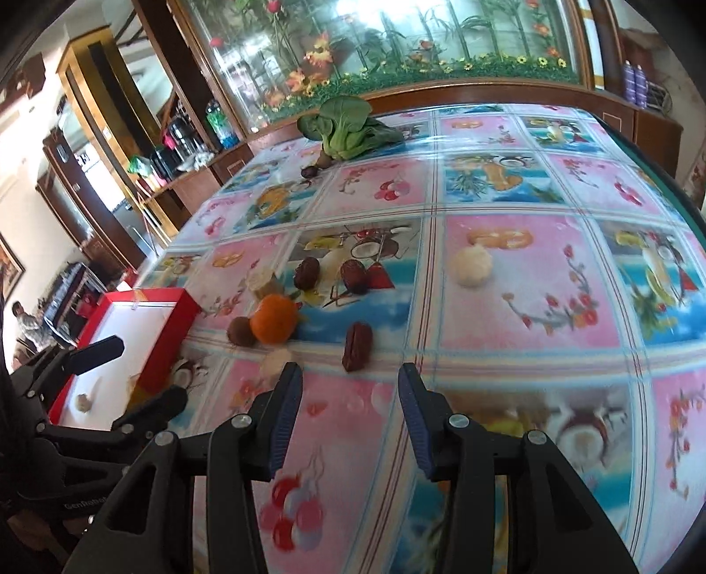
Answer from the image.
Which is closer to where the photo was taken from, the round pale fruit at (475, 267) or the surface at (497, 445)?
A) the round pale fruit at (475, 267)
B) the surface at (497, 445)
B
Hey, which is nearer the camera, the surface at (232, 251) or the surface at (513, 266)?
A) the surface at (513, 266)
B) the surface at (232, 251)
A
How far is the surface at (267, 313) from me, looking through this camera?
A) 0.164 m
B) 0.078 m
A
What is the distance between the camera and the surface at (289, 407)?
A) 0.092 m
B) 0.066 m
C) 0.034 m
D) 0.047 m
A
